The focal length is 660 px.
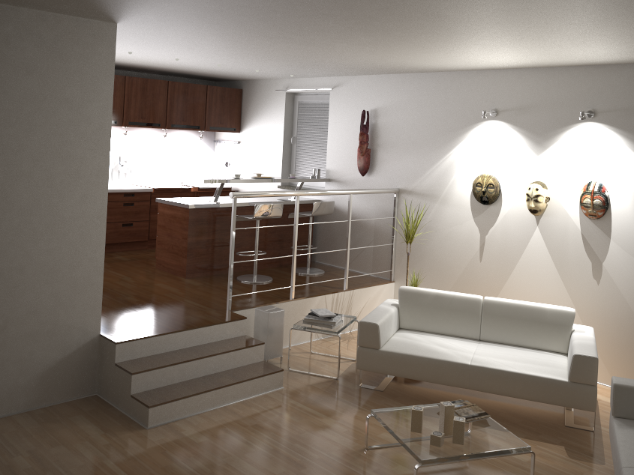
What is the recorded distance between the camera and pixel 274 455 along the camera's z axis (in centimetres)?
441

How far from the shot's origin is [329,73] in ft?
25.2

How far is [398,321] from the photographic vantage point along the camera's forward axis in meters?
5.91

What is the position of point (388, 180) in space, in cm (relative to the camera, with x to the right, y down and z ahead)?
(82, -66, 751)

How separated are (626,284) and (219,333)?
11.4 ft

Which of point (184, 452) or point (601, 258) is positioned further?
point (601, 258)

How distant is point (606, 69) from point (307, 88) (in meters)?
3.86

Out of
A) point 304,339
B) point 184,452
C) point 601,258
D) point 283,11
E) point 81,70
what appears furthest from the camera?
point 304,339

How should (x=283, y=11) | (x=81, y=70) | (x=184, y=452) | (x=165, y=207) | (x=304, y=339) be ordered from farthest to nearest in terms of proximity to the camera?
1. (x=165, y=207)
2. (x=304, y=339)
3. (x=81, y=70)
4. (x=184, y=452)
5. (x=283, y=11)

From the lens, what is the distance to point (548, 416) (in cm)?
524

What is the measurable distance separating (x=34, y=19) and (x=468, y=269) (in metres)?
4.65

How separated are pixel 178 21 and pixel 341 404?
3.11 m

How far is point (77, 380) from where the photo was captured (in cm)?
507

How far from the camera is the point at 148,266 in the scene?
25.1ft

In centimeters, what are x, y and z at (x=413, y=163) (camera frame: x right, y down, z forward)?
(107, -82, 723)

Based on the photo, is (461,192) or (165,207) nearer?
(461,192)

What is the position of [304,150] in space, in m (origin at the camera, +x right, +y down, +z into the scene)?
(-0.16, -1.16, 8.68)

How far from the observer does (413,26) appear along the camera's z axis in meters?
4.26

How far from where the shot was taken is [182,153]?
9529mm

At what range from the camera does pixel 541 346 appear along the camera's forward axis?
18.1 feet

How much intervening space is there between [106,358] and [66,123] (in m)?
1.76

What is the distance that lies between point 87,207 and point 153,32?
1.49 meters

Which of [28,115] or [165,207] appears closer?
[28,115]
